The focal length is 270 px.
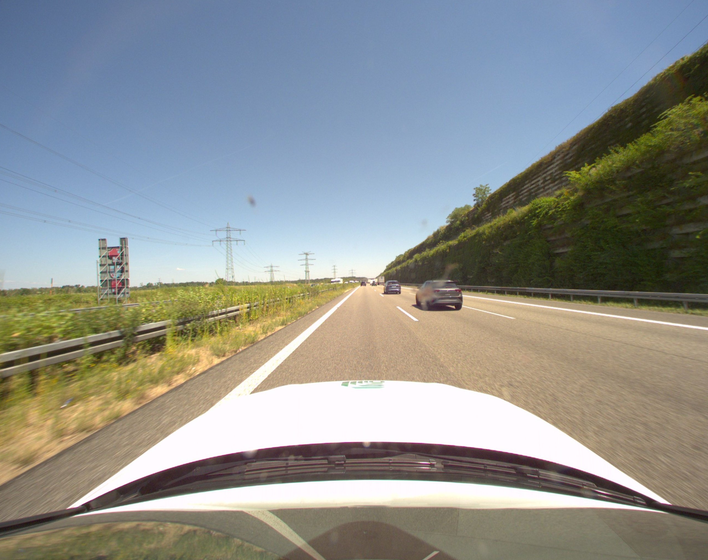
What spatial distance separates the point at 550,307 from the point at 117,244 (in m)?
37.0

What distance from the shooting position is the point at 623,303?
13.5 m

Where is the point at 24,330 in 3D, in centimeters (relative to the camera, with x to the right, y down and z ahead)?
(-438, 67, 366)

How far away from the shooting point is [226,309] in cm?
824

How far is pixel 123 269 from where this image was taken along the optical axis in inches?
1086

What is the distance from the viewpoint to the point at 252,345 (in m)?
6.62

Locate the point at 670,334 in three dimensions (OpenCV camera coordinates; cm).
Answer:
(795, 136, 651)

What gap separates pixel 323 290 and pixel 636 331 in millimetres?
22454

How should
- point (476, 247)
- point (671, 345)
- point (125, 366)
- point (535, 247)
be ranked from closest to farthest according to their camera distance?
1. point (125, 366)
2. point (671, 345)
3. point (535, 247)
4. point (476, 247)

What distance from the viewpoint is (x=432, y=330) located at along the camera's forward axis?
8.14 m

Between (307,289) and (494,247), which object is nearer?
(307,289)

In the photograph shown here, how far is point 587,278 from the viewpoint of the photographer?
18.6 metres

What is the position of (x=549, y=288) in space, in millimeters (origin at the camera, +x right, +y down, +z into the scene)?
(15857, 660, 21265)

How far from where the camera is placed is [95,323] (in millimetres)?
4528

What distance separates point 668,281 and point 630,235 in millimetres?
3354

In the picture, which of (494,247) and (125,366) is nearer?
(125,366)

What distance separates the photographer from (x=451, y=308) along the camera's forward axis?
13963mm

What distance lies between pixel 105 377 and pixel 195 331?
10.7ft

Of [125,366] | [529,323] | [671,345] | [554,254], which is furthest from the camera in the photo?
[554,254]

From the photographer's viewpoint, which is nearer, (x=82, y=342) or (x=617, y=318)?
(x=82, y=342)

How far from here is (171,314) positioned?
21.1 ft

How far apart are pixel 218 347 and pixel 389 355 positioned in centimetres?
361

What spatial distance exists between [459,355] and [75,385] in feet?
19.9
